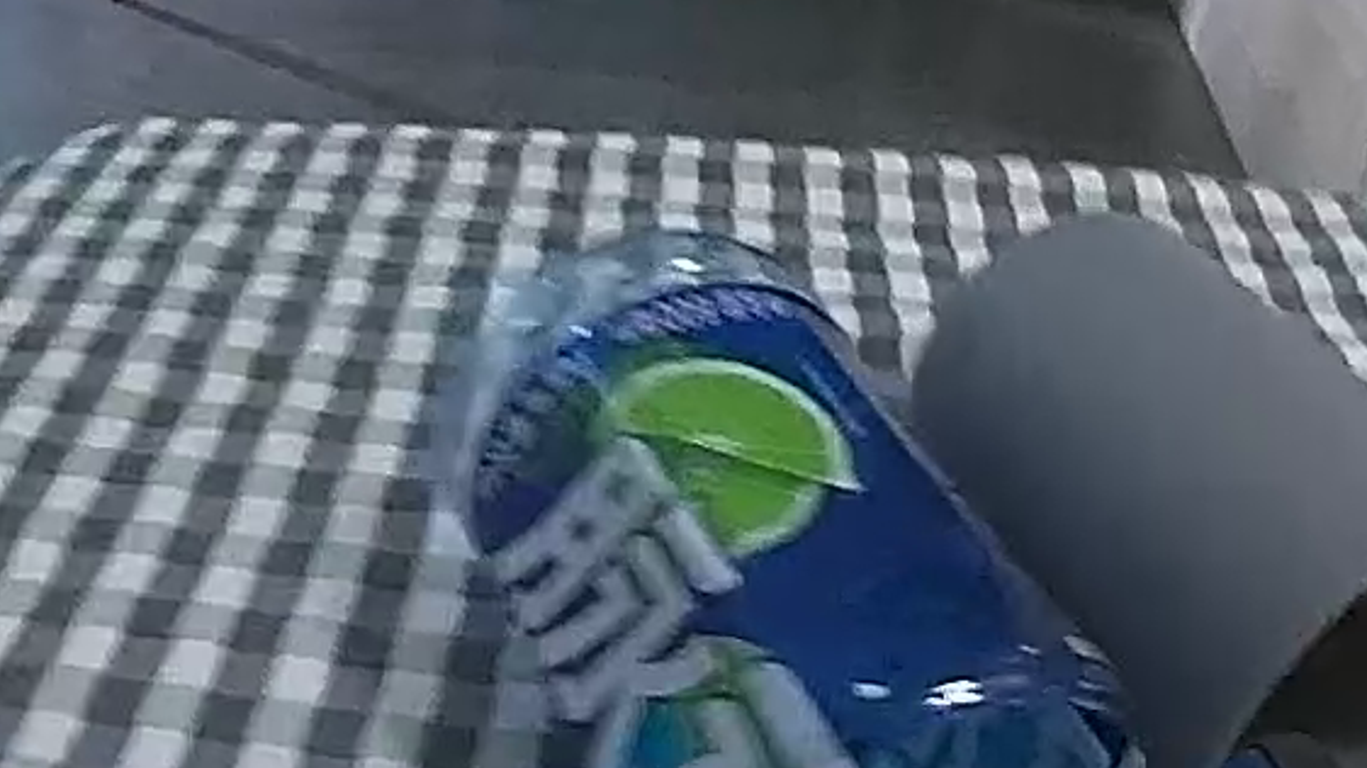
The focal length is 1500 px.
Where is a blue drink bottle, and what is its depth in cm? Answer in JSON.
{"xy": [784, 625], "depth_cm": 17.3}
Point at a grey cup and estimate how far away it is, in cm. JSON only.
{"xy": [1224, 499], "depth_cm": 20.0}
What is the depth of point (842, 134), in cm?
164.0
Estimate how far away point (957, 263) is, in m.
0.368
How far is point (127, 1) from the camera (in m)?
1.920
